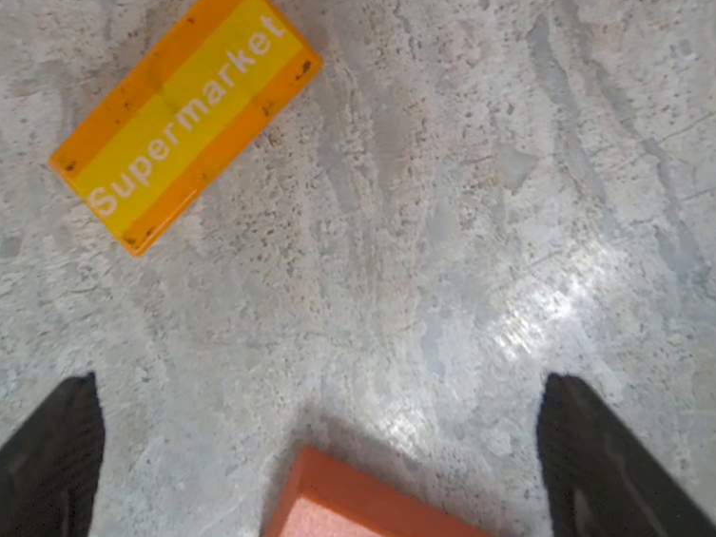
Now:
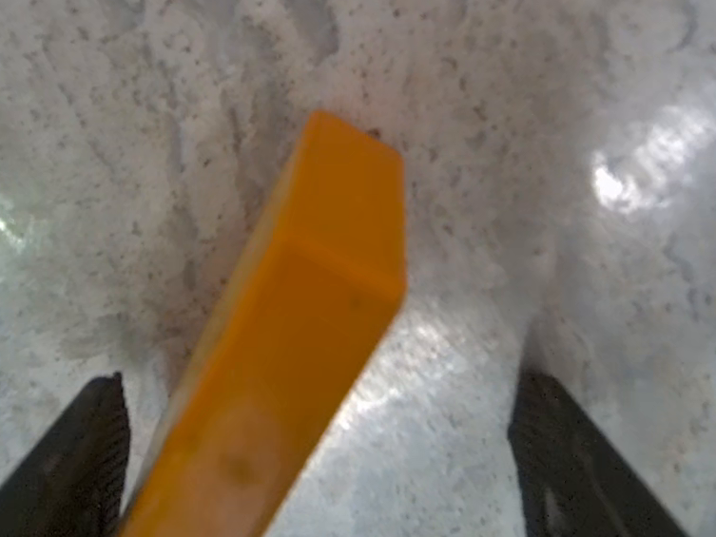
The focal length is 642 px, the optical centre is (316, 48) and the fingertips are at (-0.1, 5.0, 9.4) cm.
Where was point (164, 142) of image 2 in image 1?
out of view
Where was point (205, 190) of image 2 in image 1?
out of view
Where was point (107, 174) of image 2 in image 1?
out of view
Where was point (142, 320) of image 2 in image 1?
[71, 64]
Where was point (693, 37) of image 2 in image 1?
out of view
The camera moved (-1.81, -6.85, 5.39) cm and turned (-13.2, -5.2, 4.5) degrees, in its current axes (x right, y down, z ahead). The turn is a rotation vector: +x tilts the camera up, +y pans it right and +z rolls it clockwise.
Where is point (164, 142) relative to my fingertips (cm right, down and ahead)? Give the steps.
In image 1: out of view, so can't triangulate
Depth ≈ 9.3 cm
Right of the camera = (x − centre x) × depth ÷ focal length = (164 − 316) × 9.3 ÷ 642 = -2.2 cm
Down from the camera = (y − centre y) × depth ÷ focal length = (142 − 48) × 9.3 ÷ 642 = 1.4 cm
From the fingertips = (right, down, depth) − fingertips = (-2.2, 1.4, 9.3) − (-0.1, 5.0, 9.4) = (-2.1, -3.6, -0.1) cm
Between the fingers? no
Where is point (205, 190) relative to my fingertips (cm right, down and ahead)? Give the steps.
In image 1: out of view, so can't triangulate
Depth ≈ 9.4 cm
Right of the camera ≈ -1.6 cm
Down from the camera ≈ 1.9 cm
From the fingertips = (right, down, depth) − fingertips = (-1.6, 1.9, 9.4) − (-0.1, 5.0, 9.4) = (-1.5, -3.1, 0.0) cm
Between the fingers? no
